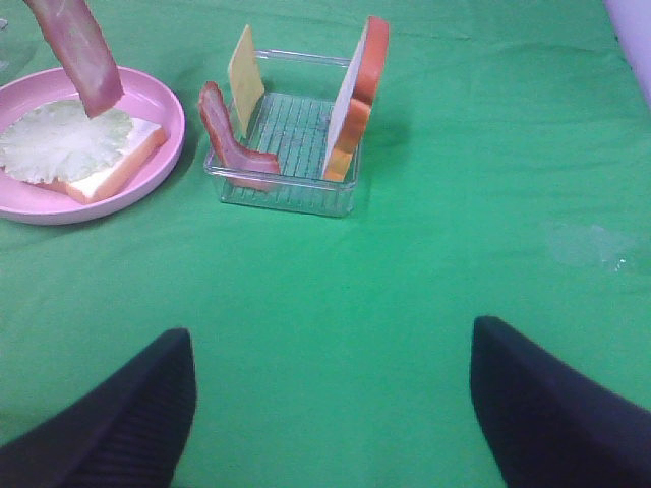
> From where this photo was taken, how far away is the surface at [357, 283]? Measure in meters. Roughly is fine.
Looks like 0.42m.
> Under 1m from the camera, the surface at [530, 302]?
Yes
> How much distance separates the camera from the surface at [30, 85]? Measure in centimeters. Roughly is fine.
Its depth is about 53cm.
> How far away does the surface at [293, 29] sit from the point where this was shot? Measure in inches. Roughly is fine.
It's about 26in away.
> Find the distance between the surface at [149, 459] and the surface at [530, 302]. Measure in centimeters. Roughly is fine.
Just about 38cm.
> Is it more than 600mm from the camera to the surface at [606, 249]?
No
